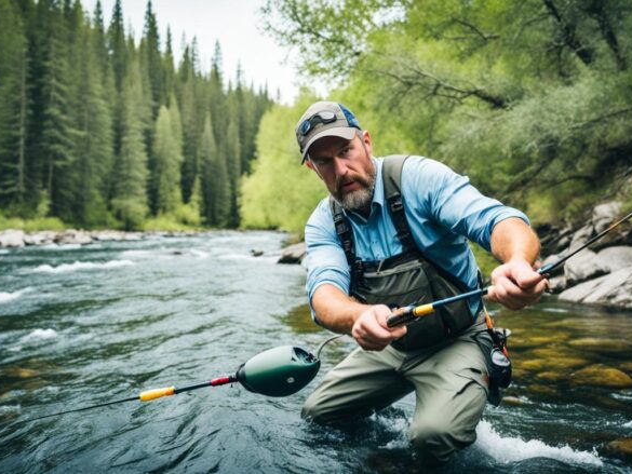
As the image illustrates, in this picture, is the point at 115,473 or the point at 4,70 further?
the point at 4,70

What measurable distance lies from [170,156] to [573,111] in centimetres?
5071

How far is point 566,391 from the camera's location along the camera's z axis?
12.7 ft

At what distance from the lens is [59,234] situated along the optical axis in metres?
29.3

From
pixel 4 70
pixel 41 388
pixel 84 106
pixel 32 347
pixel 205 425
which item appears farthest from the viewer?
pixel 84 106

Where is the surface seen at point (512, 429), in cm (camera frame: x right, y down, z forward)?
(146, 143, 324)

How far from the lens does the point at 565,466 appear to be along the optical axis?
2658 millimetres

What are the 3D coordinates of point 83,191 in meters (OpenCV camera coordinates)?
(-20.22, -3.96, 39.59)

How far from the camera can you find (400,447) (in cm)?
300

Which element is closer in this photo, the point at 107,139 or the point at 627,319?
the point at 627,319

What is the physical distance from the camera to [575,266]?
889 centimetres

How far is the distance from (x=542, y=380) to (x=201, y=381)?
339 centimetres

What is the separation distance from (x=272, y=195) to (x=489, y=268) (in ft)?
65.2

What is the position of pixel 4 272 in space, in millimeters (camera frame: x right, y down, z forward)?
(-9203, 1057, 13538)

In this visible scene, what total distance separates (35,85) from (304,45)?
108 ft

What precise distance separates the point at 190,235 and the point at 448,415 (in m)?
41.5

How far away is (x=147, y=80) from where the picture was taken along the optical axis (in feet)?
214

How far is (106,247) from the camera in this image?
81.9ft

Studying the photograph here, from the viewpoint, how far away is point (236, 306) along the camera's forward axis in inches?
342

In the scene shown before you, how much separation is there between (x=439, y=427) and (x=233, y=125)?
241 feet

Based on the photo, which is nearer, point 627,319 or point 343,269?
point 343,269

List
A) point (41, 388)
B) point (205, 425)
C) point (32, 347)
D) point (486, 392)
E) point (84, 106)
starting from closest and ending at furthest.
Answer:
point (486, 392)
point (205, 425)
point (41, 388)
point (32, 347)
point (84, 106)

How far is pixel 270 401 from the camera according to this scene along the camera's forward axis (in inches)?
162
